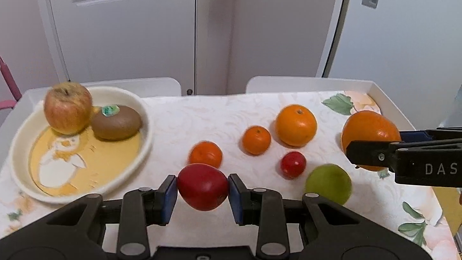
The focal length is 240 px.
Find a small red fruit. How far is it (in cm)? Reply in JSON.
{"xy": [293, 164], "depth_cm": 25.5}
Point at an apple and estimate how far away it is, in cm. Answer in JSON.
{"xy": [68, 108], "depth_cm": 26.0}
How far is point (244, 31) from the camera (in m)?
0.961
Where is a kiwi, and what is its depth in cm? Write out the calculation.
Pixel: (117, 122)
Endpoints: (113, 104), (120, 140)
Size in the image = √((120 − 113)² + (140 − 104)²) = 37 px
Actual size ≈ 4.6 cm
Distance from the camera = focal length × actual size / size in the image = 240 × 4.6 / 37 = 29.8 cm
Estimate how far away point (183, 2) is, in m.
1.044
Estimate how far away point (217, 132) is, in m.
0.322
